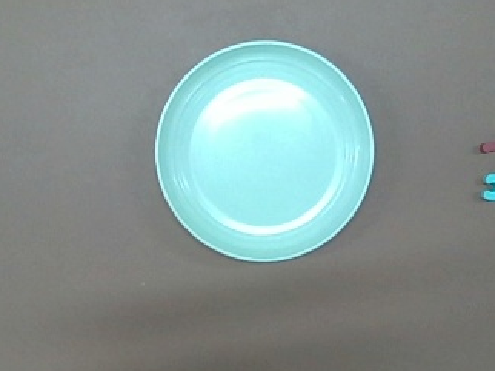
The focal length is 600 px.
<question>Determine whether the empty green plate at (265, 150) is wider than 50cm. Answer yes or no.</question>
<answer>No.</answer>
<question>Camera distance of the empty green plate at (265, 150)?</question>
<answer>556mm.</answer>
